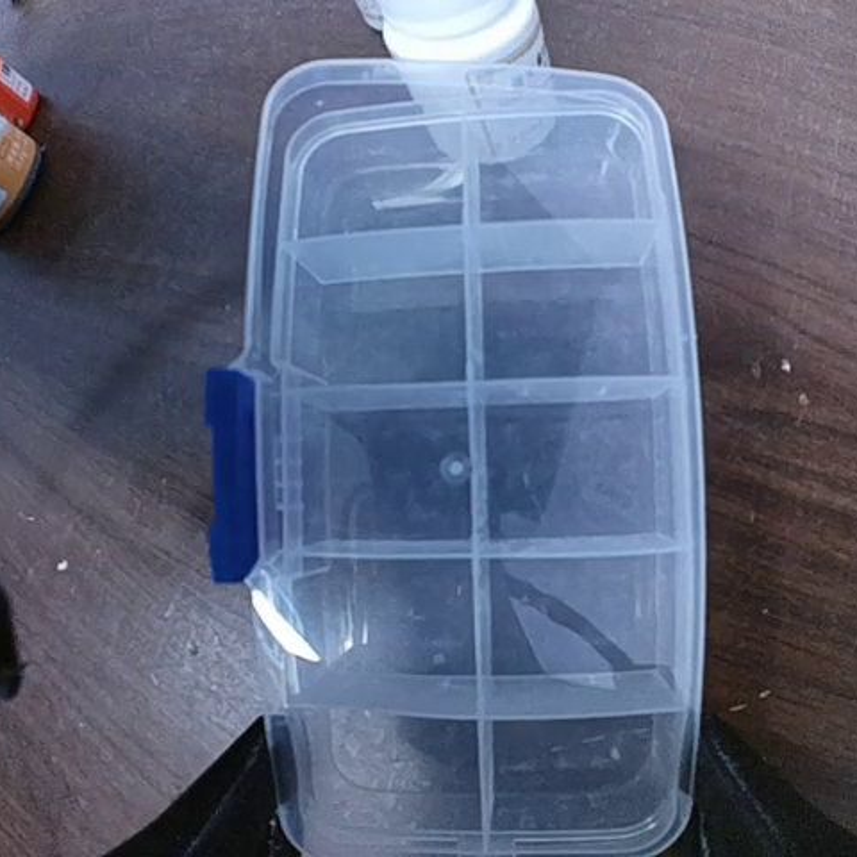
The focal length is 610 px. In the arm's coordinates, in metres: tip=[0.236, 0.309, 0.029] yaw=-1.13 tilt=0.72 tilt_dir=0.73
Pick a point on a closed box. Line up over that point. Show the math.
Closed box: pixel (477, 465)
Where the gripper would land: (486, 748)
Error right in the picture ≈ 0.001 m
Error up in the picture ≈ 0.048 m
Picture right, in the arm's axes = (cos(yaw), sin(yaw)) = (cos(-1.13), sin(-1.13)) = (0.427, -0.904)
Picture up, in the arm's axes = (-sin(yaw), cos(yaw)) = (0.904, 0.427)
Move = error right * picture right + error up * picture up = 0.001 * (0.427, -0.904) + 0.048 * (0.904, 0.427) = (0.044, 0.020) m
Target = tip + move = (0.236, 0.309) + (0.044, 0.020) = (0.280, 0.329) m
Length of the move = sqrt(0.044^2 + 0.020^2) = 0.048 m
Lined up to begin with (within 0.02 m)? 0.048 >= 0.02, so no
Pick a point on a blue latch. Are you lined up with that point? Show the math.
Blue latch: pixel (231, 474)
Where the gripper would land: (486, 748)
Error right in the picture ≈ -0.030 m
Error up in the picture ≈ 0.044 m
Picture right, in the arm's axes = (cos(yaw), sin(yaw)) = (cos(-1.13), sin(-1.13)) = (0.427, -0.904)
Picture up, in the arm's axes = (-sin(yaw), cos(yaw)) = (0.904, 0.427)
Move = error right * picture right + error up * picture up = -0.030 * (0.427, -0.904) + 0.044 * (0.904, 0.427) = (0.027, 0.046) m
Target = tip + move = (0.236, 0.309) + (0.027, 0.046) = (0.263, 0.355) m
Length of the move = sqrt(0.027^2 + 0.046^2) = 0.053 m
Lined up (within 0.02 m)? 0.053 >= 0.02, so no
